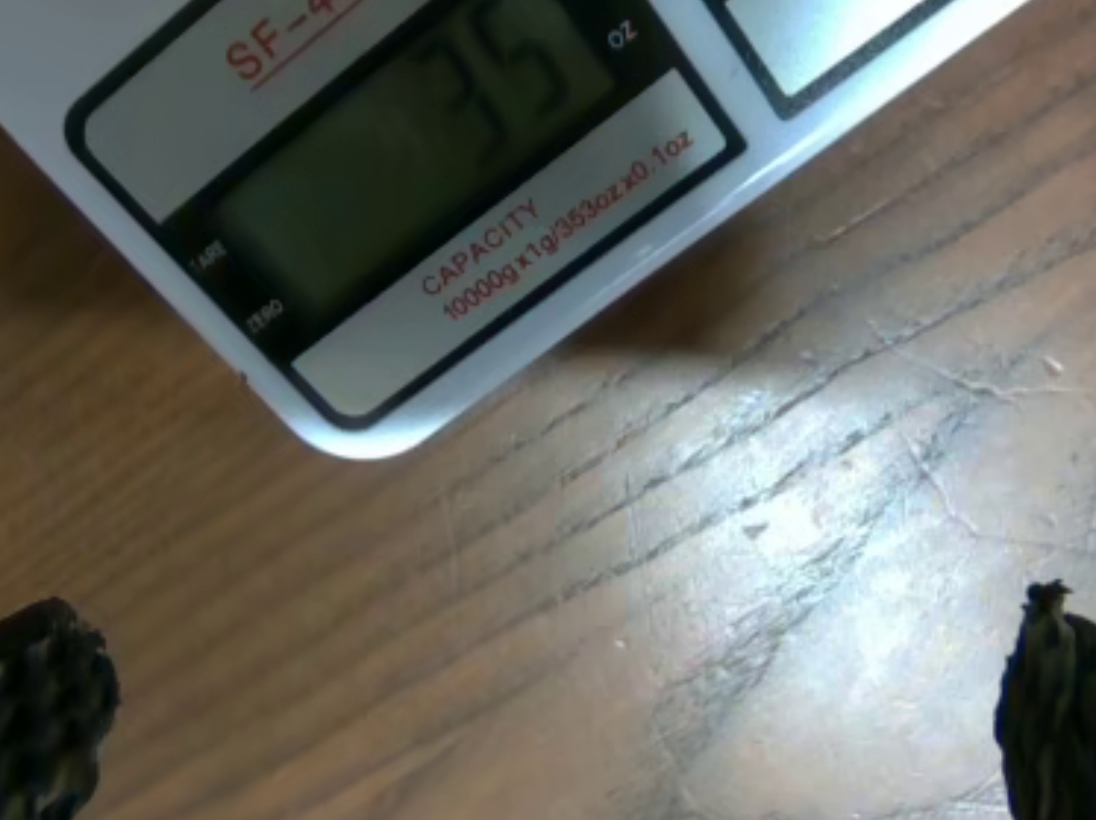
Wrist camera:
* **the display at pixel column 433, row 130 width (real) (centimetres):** 2.0
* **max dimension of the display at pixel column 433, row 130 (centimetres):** 5.1
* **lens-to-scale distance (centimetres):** 11.7
